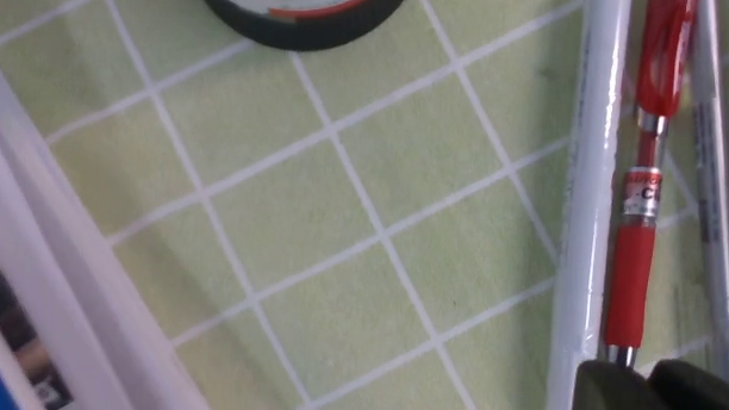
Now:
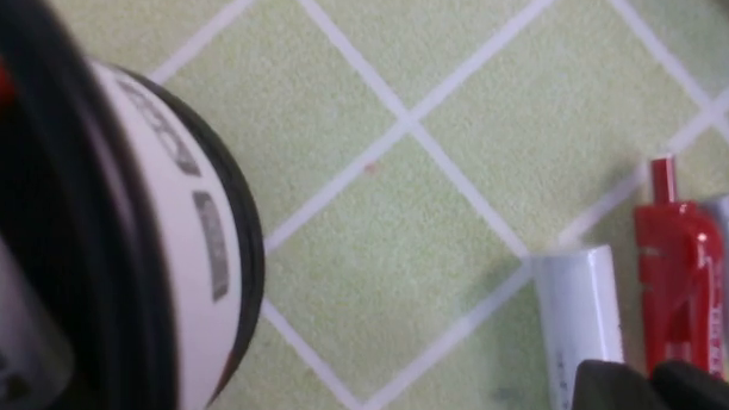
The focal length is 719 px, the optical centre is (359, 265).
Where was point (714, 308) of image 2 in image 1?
[686, 27]
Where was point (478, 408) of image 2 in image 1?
[529, 77]
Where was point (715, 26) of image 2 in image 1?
out of view
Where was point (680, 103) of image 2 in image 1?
out of view
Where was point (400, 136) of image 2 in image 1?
out of view
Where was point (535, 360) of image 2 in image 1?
[571, 56]
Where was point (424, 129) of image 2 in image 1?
out of view
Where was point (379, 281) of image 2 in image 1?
out of view
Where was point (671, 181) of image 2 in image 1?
out of view
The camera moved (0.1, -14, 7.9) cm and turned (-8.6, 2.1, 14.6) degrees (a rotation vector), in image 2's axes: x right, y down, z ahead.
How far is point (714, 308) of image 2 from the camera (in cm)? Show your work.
In image 1: (686, 27)
Lens distortion: small
With the camera's turn undone = (686, 27) rotated by (8.6, -2.1, -14.6) degrees = (589, -173)
Parallax in y = -173 − 308 = -481 px
Pixels from centre = -173 − 265 = -438 px
Depth = (focal length × move down − pixels from centre × move ahead) / parallax = (719 × (-14) − (-438) × 7.9) / (-481) = (-10066 − (-3460.2)) / (-481) = -6605.8 / (-481) = 13.7 cm
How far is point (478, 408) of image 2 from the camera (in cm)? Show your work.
In image 1: (529, 77)
Lens distortion: small
With the camera's turn undone = (529, 77) rotated by (8.6, -2.1, -14.6) degrees = (441, -77)
Parallax in y = -77 − 408 = -485 px
Pixels from centre = -77 − 265 = -342 px
Depth = (focal length × move down − pixels from centre × move ahead) / parallax = (719 × (-14) − (-342) × 7.9) / (-485) = (-10066 − (-2701.8)) / (-485) = -7364.2 / (-485) = 15.2 cm
